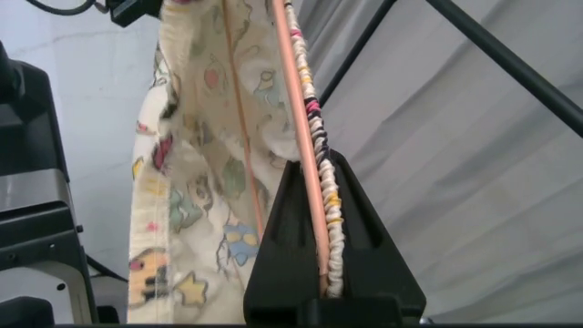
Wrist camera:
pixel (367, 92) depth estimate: 1.65 metres
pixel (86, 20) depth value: 1.67 metres
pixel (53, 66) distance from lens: 1.38 metres
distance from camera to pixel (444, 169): 1.37 metres
